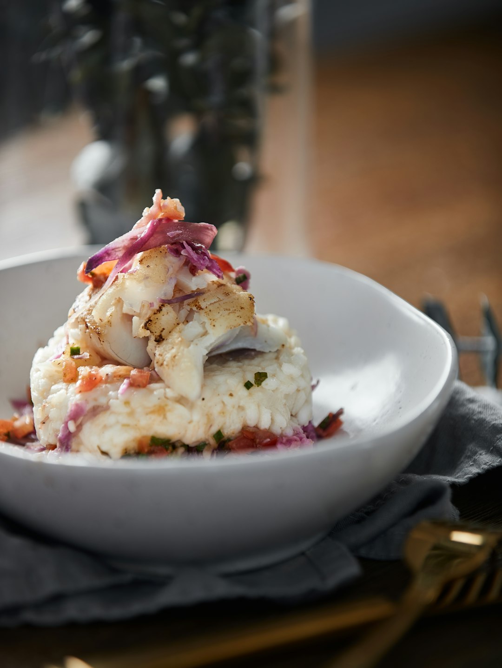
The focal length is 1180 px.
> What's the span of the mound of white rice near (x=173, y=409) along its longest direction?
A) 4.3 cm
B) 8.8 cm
B
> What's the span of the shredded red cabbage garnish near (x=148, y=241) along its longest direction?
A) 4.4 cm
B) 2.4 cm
A
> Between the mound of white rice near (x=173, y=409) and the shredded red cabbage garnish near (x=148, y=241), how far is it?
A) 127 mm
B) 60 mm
B
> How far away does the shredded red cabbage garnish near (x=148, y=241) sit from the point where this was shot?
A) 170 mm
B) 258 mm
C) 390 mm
C
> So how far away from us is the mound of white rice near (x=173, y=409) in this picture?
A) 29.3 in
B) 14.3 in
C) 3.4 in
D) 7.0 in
B
